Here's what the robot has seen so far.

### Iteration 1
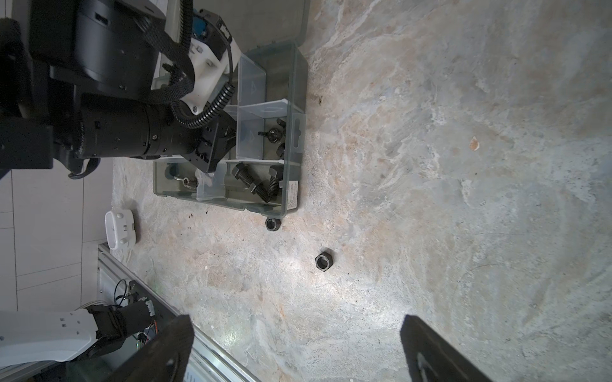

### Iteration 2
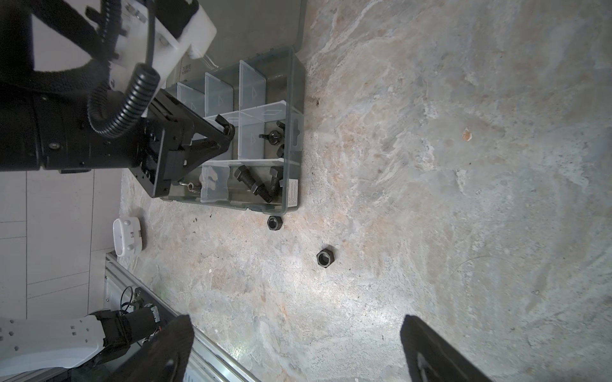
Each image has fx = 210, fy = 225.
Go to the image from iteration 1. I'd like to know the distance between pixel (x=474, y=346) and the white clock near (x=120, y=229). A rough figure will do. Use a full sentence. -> Pixel (x=474, y=346) and the white clock near (x=120, y=229) sit about 67 centimeters from each other.
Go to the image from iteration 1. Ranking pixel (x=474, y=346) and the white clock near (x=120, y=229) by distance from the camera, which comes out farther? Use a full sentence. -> In terms of distance to the camera, between pixel (x=474, y=346) and the white clock near (x=120, y=229) the larger belongs to the white clock near (x=120, y=229).
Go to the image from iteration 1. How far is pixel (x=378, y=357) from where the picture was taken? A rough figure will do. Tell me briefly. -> In camera coordinates, pixel (x=378, y=357) has a depth of 27 centimeters.
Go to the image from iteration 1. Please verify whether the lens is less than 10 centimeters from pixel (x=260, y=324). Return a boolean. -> False
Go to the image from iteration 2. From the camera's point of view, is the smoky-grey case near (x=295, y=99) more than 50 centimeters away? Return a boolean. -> False
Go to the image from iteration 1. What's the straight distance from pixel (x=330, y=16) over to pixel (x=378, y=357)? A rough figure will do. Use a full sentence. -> In the real scene, pixel (x=330, y=16) and pixel (x=378, y=357) are separated by 41 centimeters, point to point.
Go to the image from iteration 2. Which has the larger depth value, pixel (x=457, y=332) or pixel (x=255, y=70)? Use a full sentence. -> Between pixel (x=457, y=332) and pixel (x=255, y=70), the greater distance from the camera belongs to pixel (x=255, y=70).
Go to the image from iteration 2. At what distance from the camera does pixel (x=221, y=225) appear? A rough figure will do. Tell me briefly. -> Pixel (x=221, y=225) is at a depth of 41 centimeters.
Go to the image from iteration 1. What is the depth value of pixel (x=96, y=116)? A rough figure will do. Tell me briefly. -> In camera coordinates, pixel (x=96, y=116) has a depth of 18 centimeters.
